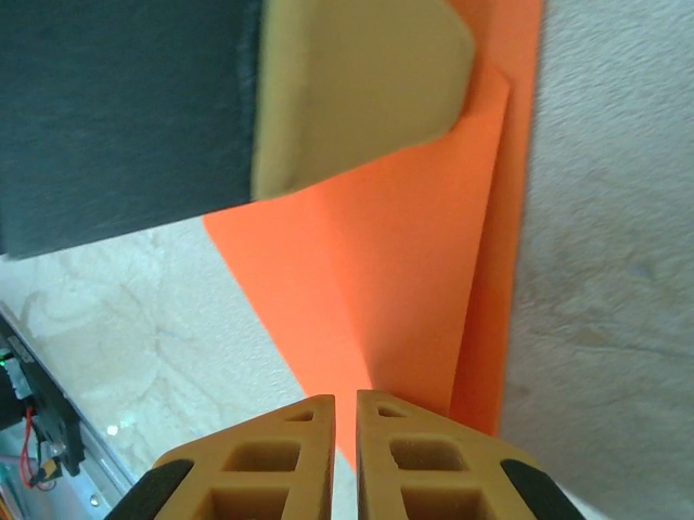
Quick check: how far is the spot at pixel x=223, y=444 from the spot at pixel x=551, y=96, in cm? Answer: About 7.7 centimetres apart.
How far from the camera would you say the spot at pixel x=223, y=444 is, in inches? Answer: 2.7 inches.
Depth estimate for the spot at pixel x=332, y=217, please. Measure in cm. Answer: Somewhere near 10.1 centimetres.
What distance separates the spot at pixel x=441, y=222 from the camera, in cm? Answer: Close to 8.3 centimetres.
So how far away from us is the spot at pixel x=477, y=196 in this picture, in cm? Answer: The depth is 7.8 centimetres.
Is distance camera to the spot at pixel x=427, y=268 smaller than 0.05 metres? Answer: No
